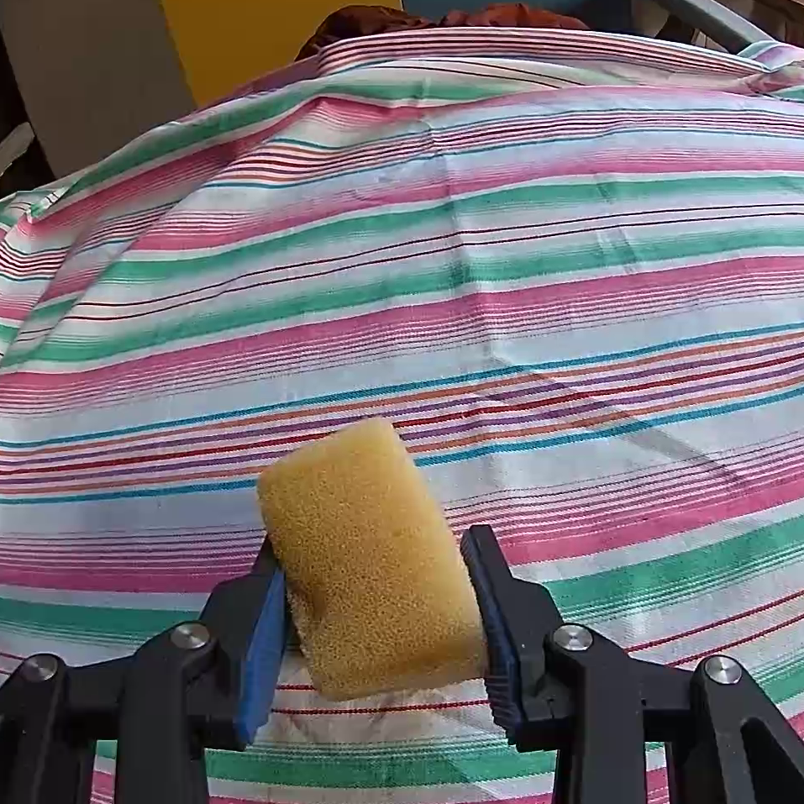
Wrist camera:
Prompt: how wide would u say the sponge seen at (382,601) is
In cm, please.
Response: roughly 3.5 centimetres

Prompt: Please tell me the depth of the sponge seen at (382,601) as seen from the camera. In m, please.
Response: roughly 0.093 metres

